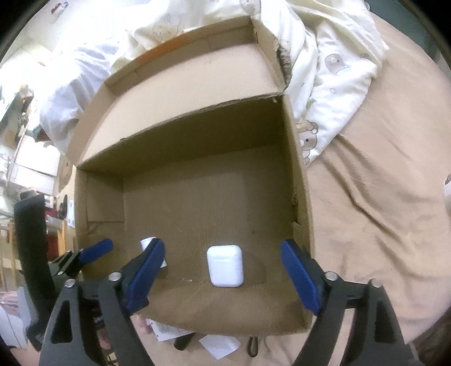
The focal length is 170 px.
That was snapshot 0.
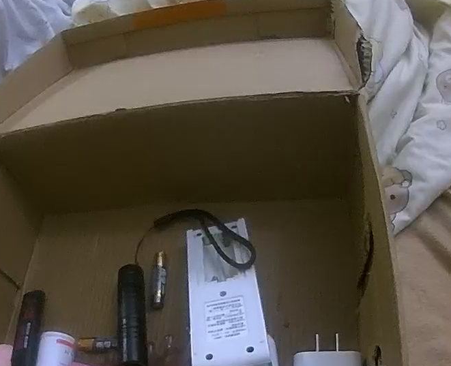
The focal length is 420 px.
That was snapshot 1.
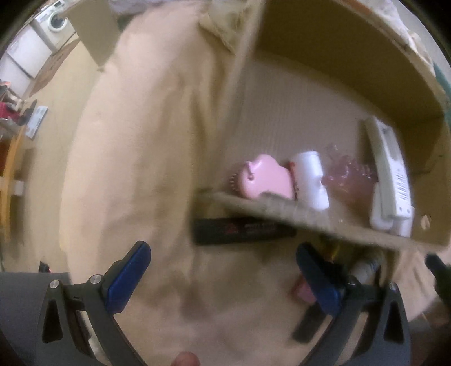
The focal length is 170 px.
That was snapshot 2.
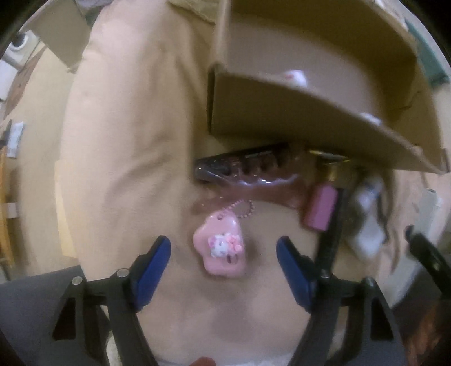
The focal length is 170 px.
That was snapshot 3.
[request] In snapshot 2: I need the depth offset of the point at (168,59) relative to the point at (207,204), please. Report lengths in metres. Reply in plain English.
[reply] By about 0.023m.
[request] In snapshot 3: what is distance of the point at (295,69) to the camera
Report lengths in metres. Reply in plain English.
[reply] Looks like 0.142m.
